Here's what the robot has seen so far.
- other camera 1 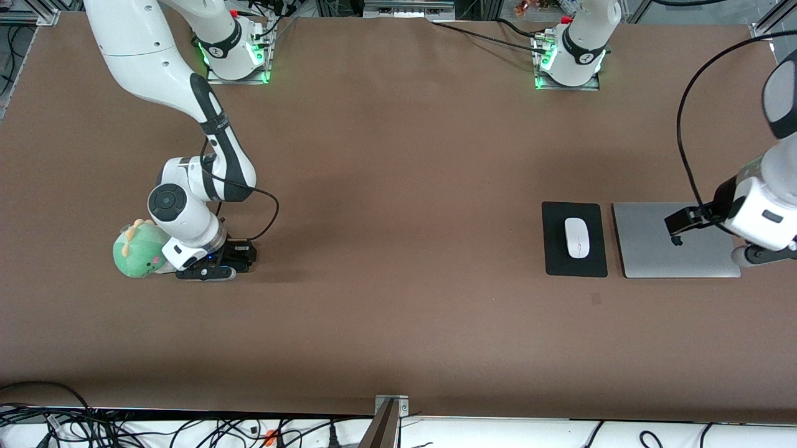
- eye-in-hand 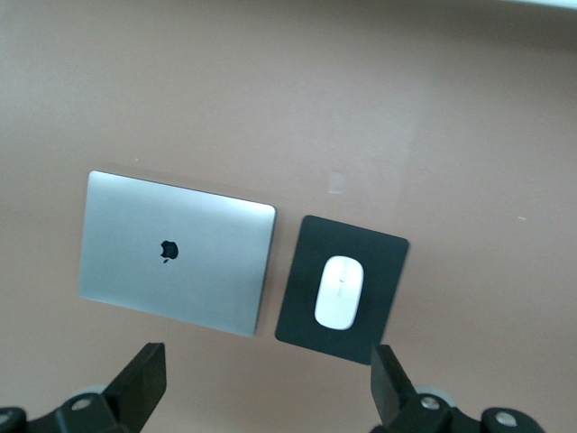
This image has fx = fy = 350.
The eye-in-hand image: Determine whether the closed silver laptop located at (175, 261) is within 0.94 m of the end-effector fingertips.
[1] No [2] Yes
2

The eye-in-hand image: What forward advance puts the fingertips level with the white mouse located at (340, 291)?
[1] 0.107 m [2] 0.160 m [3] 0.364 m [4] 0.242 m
3

